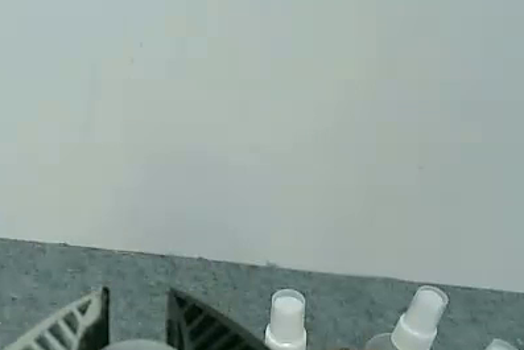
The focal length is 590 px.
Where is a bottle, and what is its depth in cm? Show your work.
Pixel: (284, 330)
Edge pixels: (265, 329), (304, 329)
Apparent span = 304 - 265 = 39 px
True span: about 2.1 cm
Distance = focal length * true span / apparent span = 590 * 2.1 / 39 = 31.8 cm
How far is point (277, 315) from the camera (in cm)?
32.6
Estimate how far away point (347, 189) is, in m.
0.54
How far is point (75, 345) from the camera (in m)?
0.10
